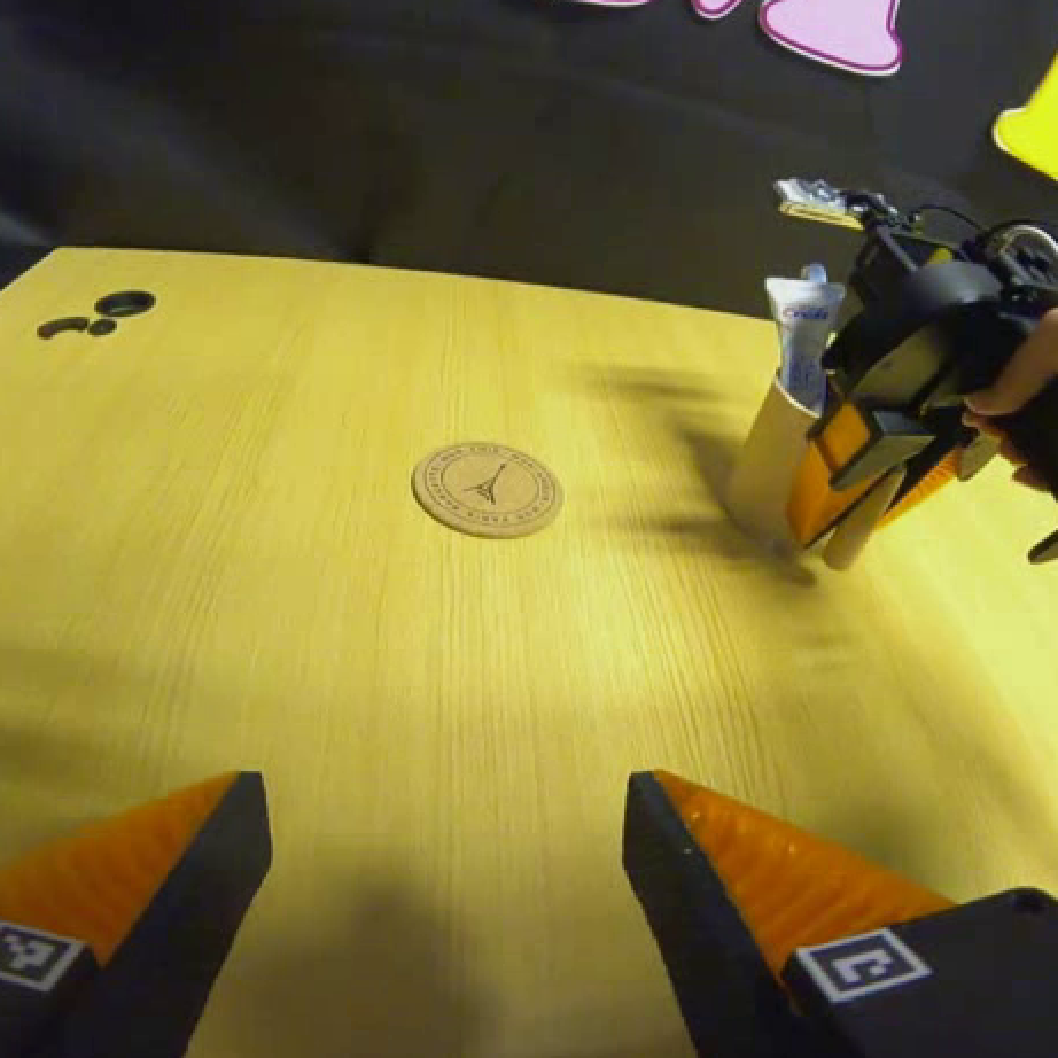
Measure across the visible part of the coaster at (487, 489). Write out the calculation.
True size ≈ 9.3 cm
Opposite edges: (411, 489), (561, 489)
Size in pixels = 561 - 411 = 150 px
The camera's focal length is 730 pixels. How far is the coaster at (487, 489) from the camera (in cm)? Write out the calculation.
Distance = focal length × true size / size in pixels = 730 × 9.3 / 150 = 45.3 cm
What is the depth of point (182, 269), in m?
0.644
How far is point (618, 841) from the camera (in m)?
0.259
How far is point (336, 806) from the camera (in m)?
0.260
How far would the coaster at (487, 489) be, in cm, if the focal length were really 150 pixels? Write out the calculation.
Distance = focal length × true size / size in pixels = 150 × 9.3 / 150 = 9.3 cm
